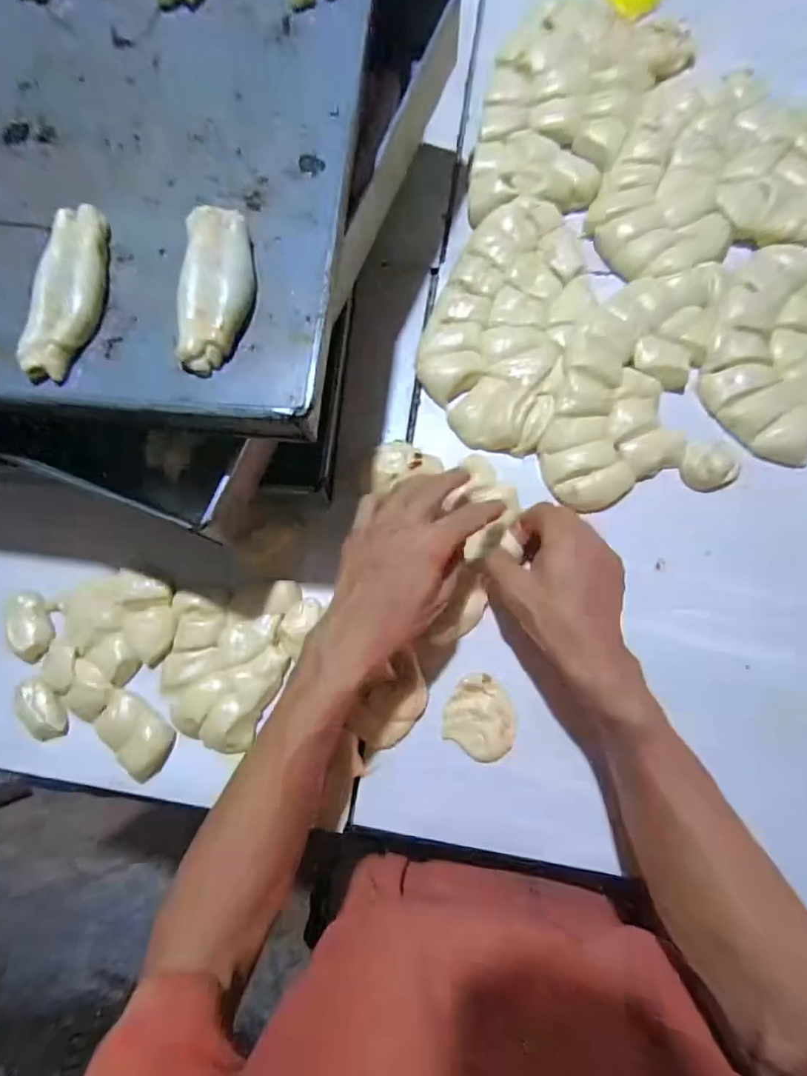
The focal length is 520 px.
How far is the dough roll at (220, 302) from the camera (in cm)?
33.8
